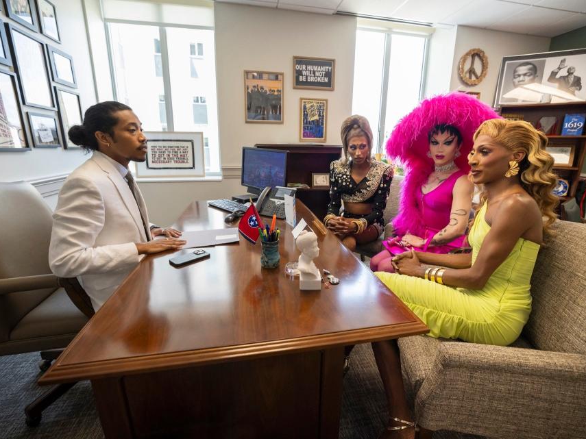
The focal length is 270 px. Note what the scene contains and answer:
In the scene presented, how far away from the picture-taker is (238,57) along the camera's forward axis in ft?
10.1

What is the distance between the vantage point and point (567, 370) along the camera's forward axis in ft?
2.53

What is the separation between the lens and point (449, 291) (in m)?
1.10

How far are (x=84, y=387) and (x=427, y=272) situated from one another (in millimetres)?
1841

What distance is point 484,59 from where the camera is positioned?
3412mm

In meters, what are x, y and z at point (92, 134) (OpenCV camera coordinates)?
(-0.90, -0.38, 1.27)

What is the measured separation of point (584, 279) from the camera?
88cm

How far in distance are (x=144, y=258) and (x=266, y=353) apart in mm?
769

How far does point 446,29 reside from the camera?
3.46 meters

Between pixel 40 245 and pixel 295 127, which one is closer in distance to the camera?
pixel 40 245

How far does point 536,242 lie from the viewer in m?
0.98

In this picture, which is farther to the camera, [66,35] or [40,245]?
[66,35]

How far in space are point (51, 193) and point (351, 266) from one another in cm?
241

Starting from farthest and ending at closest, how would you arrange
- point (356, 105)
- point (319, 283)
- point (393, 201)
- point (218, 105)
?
1. point (356, 105)
2. point (218, 105)
3. point (393, 201)
4. point (319, 283)

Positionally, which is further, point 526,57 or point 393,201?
point 526,57

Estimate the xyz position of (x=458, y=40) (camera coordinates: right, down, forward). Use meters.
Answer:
(2.09, -2.25, 3.33)

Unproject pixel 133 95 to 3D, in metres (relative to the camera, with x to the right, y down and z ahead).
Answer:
(-1.95, -1.52, 3.44)

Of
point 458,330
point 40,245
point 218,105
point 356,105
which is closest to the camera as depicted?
point 458,330

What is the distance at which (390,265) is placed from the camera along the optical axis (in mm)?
1555

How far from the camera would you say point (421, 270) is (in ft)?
4.10

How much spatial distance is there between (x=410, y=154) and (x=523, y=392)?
4.45 ft

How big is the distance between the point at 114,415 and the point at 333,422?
620 millimetres

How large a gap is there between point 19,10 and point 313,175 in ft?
8.19
